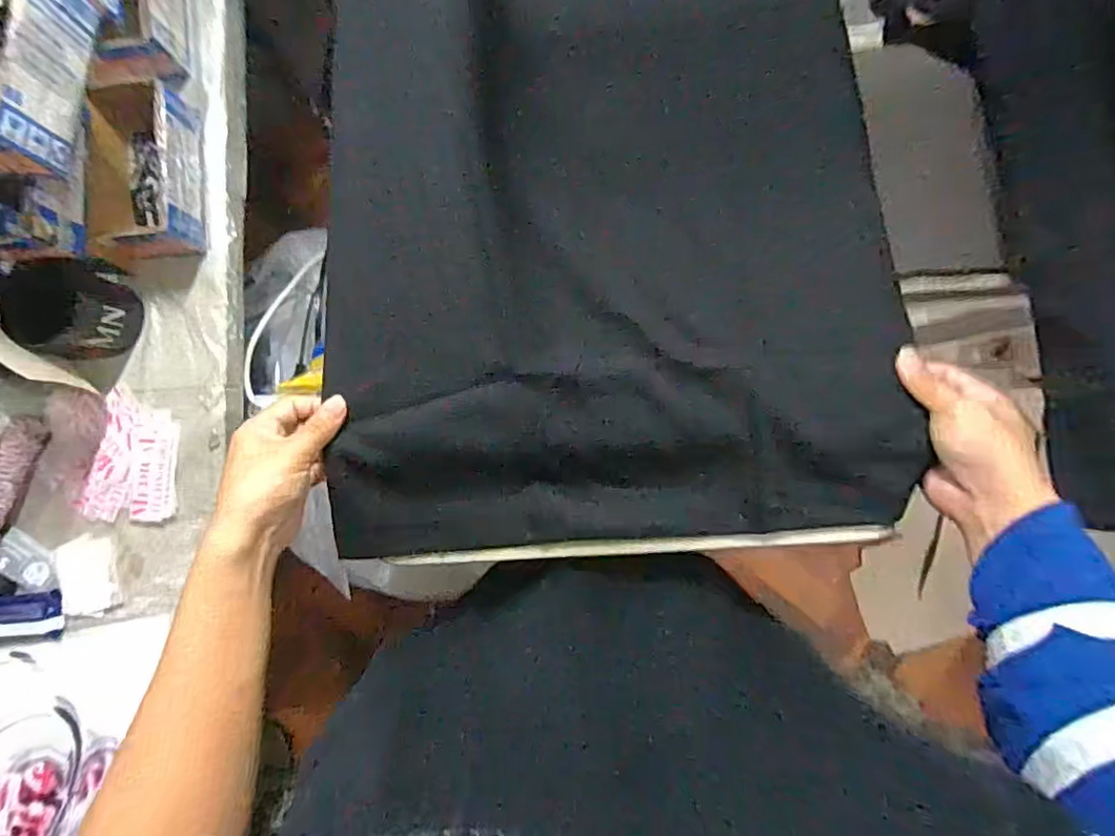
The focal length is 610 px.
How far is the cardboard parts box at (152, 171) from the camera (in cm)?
61.3
